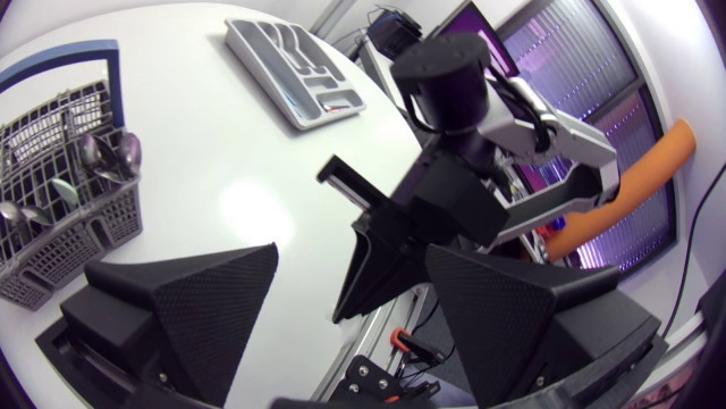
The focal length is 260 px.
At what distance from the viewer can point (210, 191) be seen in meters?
0.32

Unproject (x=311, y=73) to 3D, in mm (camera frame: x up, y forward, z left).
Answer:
(271, 576, 99)

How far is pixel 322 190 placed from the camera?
460 millimetres

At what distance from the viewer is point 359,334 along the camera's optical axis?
0.33 metres

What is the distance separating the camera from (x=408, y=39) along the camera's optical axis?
1190 mm

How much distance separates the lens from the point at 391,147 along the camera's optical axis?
0.72 meters

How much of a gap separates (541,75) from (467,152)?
2.50 metres

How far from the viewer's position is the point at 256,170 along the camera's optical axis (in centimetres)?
39.1

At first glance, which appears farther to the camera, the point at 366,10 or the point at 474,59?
the point at 366,10

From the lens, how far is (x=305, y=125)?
0.48 metres

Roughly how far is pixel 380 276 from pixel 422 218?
0.05m

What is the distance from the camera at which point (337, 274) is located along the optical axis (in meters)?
0.38

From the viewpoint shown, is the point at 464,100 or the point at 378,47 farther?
the point at 378,47

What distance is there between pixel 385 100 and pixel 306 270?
71.1 centimetres

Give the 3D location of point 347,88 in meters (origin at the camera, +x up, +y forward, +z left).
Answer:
(0.263, 0.662, 0.013)

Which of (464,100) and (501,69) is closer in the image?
(464,100)

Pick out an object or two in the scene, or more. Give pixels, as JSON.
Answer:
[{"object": "basket", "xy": [62, 222]}, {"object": "grey drawer organizer", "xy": [297, 69]}]

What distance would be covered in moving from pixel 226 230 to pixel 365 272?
223 millimetres
